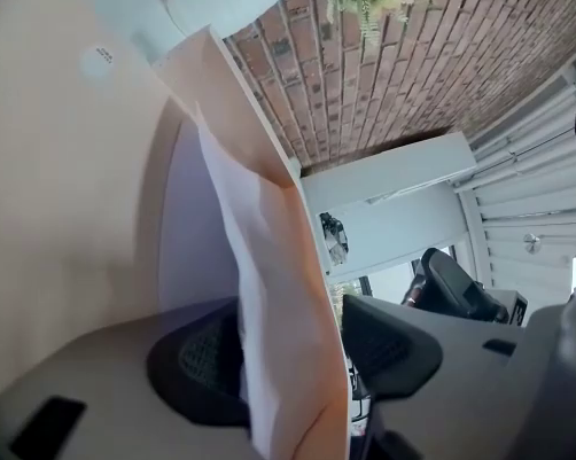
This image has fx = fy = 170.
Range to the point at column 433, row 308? About 159 millimetres.
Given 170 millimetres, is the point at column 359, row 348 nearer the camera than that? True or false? True.
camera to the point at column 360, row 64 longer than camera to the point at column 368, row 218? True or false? False.
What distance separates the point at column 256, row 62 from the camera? About 307 millimetres.
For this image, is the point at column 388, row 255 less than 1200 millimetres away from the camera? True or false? False.
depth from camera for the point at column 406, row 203 About 2012 millimetres.
